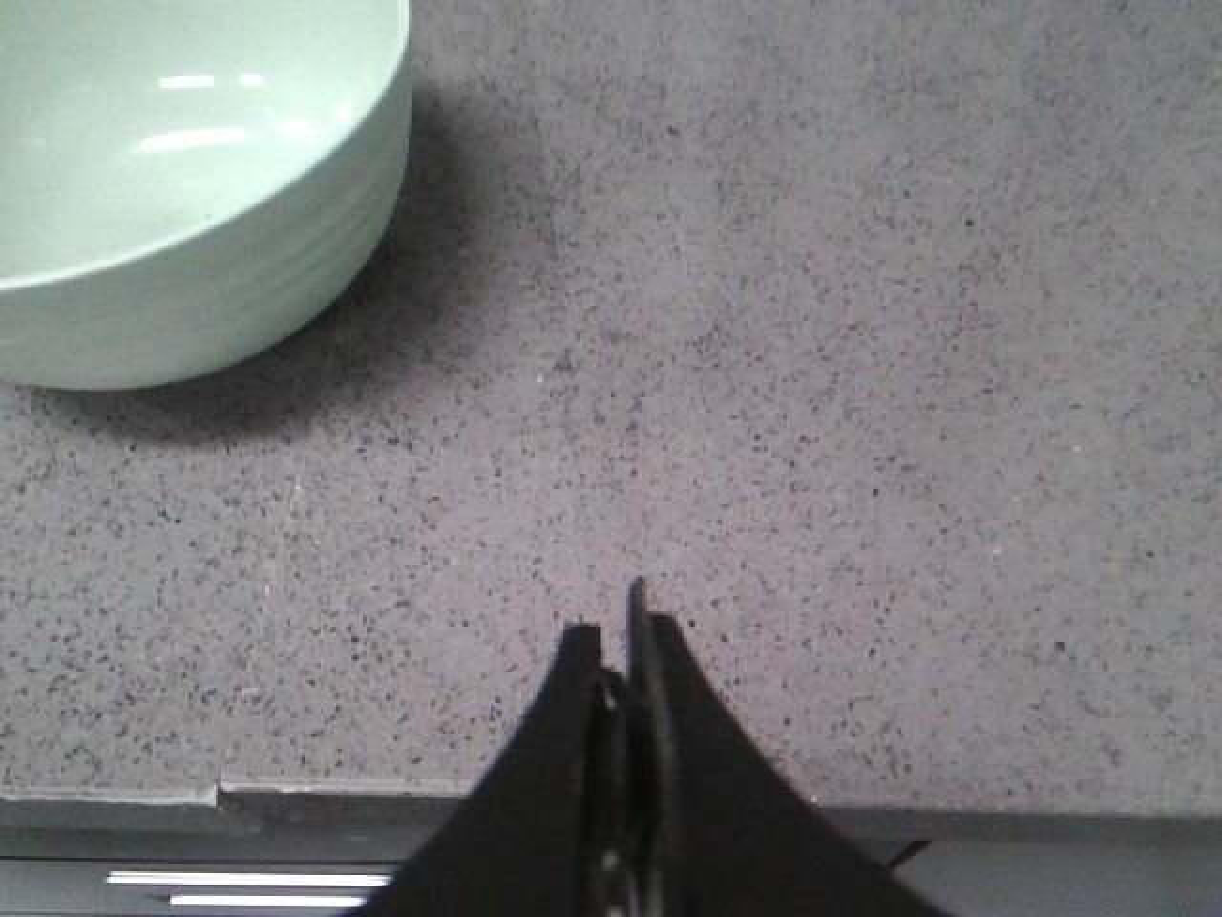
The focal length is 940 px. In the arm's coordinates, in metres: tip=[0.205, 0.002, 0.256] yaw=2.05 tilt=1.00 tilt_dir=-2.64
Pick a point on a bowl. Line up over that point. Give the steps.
Bowl: at (205, 153)
Going straight down, the gripper lands at: (655, 915)
Offset right in the picture ≈ -0.167 m
Offset up in the picture ≈ 0.269 m
Picture right, in the arm's axes = (cos(yaw), sin(yaw)) = (cos(2.05), sin(2.05)) = (-0.461, 0.887)
Picture up, in the arm's axes = (-sin(yaw), cos(yaw)) = (-0.887, -0.461)
Move = offset right · picture right + offset up · picture up = -0.167 · (-0.461, 0.887) + 0.269 · (-0.887, -0.461) = (-0.162, -0.272) m
Target = tip + move = (0.205, 0.002) + (-0.162, -0.272) = (0.043, -0.270) m
Distance to move = √((-0.162)² + (-0.272)²) = 0.317 m
Lined up already (within 0.02 m)? 0.317 ≥ 0.02, so no
